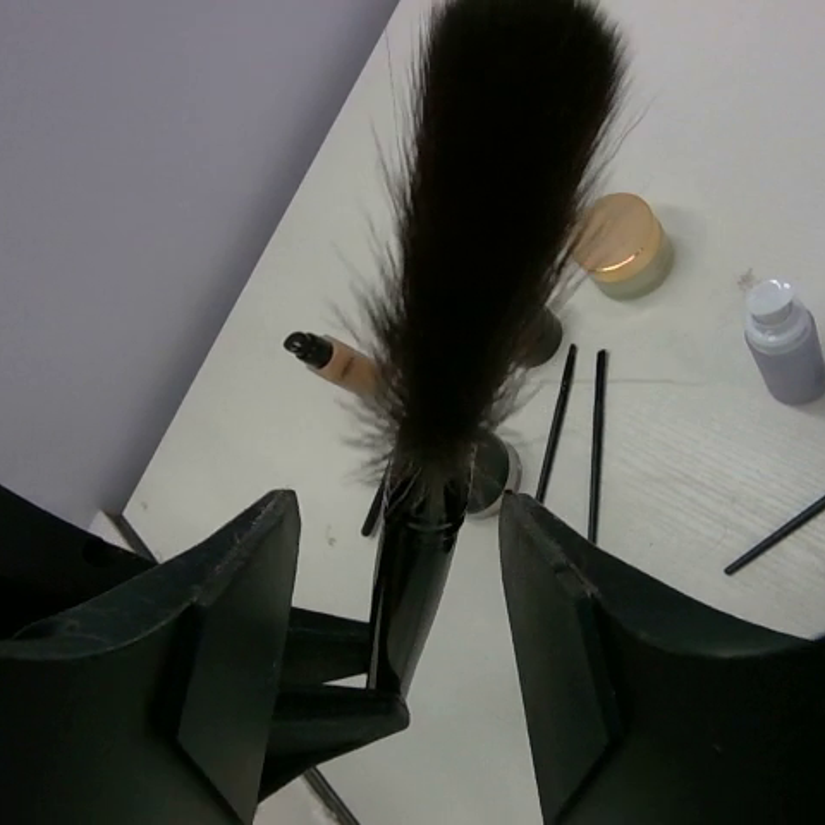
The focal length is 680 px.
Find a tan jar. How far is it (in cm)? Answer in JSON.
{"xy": [621, 244], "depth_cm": 42.0}
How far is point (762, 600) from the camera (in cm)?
35.8
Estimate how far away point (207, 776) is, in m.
0.081
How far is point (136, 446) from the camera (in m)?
0.757
